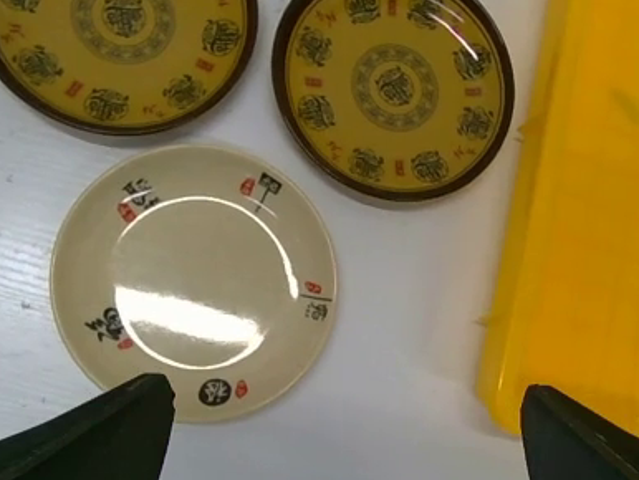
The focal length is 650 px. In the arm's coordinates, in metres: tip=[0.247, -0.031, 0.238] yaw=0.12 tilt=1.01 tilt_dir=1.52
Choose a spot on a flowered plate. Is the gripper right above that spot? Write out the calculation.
Flowered plate: pixel (194, 265)
Where the gripper would land: (252, 390)
Gap right in the image ≈ -0.034 m
Gap up in the image ≈ 0.070 m
Image right, in the arm's axes = (cos(yaw), sin(yaw)) = (cos(0.12), sin(0.12)) = (0.993, 0.120)
Image up, in the arm's axes = (-sin(yaw), cos(yaw)) = (-0.120, 0.993)
Move = gap right × image right + gap up × image up = -0.034 × (0.993, 0.120) + 0.070 × (-0.120, 0.993) = (-0.042, 0.065) m
New position = tip + move = (0.247, -0.031) + (-0.042, 0.065) = (0.205, 0.034) m
Distance to move = √((-0.042)² + 0.065²) = 0.077 m
Lined up (within 0.02 m)? 0.077 ≥ 0.02, so no
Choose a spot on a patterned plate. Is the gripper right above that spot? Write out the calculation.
Patterned plate: pixel (116, 24)
Where the gripper would land: (252, 390)
Gap right in the image ≈ -0.082 m
Gap up in the image ≈ 0.203 m
Image right, in the arm's axes = (cos(yaw), sin(yaw)) = (cos(0.12), sin(0.12)) = (0.993, 0.120)
Image up, in the arm's axes = (-sin(yaw), cos(yaw)) = (-0.120, 0.993)
Move = gap right × image right + gap up × image up = -0.082 × (0.993, 0.120) + 0.203 × (-0.120, 0.993) = (-0.106, 0.192) m
New position = tip + move = (0.247, -0.031) + (-0.106, 0.192) = (0.141, 0.161) m
Distance to move = √((-0.106)² + 0.192²) = 0.219 m
Lined up (within 0.02 m)? 0.219 ≥ 0.02, so no
